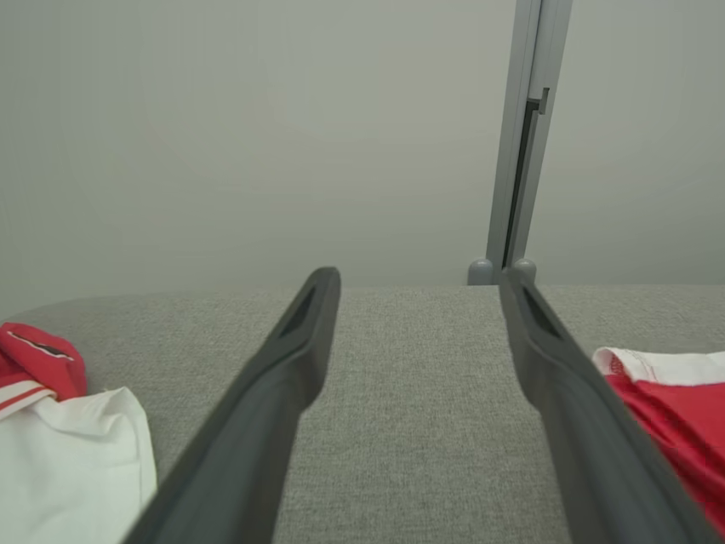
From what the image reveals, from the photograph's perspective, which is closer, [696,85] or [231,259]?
[696,85]

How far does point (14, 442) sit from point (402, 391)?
7.61 inches

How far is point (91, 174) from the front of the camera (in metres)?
0.623

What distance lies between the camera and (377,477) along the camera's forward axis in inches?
8.24

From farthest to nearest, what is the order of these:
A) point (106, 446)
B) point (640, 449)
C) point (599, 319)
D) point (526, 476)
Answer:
point (599, 319) > point (106, 446) > point (526, 476) > point (640, 449)

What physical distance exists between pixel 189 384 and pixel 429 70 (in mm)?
441

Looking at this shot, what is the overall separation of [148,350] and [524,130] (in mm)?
510

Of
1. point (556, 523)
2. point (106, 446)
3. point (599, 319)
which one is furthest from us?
point (599, 319)

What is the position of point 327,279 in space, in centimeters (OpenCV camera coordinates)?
(-0.8, 0.2, 9.7)

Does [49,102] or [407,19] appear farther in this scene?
[49,102]

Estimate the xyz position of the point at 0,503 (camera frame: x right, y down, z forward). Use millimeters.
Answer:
(-158, 101, 202)

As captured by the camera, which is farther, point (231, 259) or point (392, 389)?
point (231, 259)

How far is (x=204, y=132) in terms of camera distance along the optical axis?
1.897ft

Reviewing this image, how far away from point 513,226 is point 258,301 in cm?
41.6

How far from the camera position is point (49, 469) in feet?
0.719

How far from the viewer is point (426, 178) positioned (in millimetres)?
585

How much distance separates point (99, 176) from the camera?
2.045ft

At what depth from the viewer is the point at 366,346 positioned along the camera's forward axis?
300mm

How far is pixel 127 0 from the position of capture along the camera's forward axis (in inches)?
19.81

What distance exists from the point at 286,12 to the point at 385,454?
1.631 ft

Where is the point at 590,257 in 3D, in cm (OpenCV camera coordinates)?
(37.0, -2.2, 63.0)

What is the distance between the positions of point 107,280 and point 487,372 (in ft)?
2.161

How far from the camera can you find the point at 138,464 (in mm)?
223
